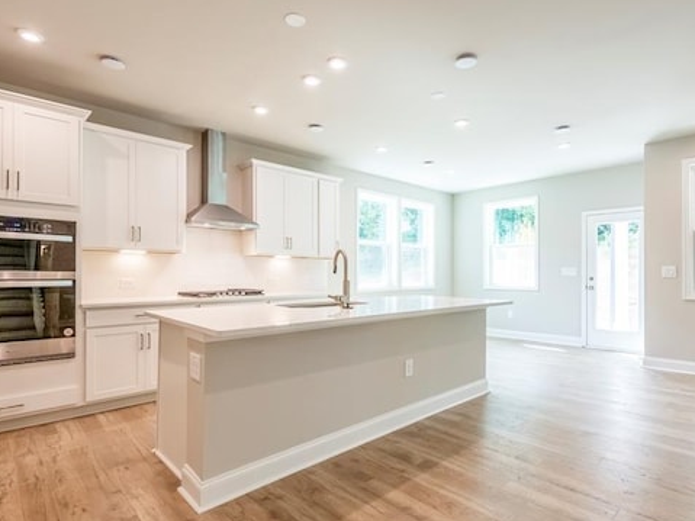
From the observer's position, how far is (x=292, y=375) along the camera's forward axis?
2.41 metres

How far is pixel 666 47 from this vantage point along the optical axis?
9.11 ft

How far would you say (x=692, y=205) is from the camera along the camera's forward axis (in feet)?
15.3

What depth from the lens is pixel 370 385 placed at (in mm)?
2864

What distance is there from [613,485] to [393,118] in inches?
137

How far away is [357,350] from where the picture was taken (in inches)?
109

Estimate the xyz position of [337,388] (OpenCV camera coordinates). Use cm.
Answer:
(-6, 83, 266)

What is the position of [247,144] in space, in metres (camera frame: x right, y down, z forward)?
(-1.22, -1.42, 5.10)

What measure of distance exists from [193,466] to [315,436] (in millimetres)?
719

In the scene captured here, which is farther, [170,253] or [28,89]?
[170,253]

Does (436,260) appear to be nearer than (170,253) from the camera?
No

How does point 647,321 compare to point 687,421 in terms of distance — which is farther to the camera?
point 647,321

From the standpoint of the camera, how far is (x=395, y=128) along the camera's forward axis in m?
4.48

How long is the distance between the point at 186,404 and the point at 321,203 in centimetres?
362

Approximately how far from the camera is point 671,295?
15.7 ft

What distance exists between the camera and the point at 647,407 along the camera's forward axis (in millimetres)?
3487

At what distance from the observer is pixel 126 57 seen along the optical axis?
306 centimetres

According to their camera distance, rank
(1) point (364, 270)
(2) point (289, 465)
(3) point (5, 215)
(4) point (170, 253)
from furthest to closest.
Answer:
(1) point (364, 270), (4) point (170, 253), (3) point (5, 215), (2) point (289, 465)

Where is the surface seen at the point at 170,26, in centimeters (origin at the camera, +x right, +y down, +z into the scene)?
(-112, -148, 267)

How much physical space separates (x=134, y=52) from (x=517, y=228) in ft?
20.6

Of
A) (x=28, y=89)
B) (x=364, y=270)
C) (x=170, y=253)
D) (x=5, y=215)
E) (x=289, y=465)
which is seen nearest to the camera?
(x=289, y=465)

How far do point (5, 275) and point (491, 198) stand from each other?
22.7 ft

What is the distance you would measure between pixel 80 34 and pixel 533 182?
6484 millimetres
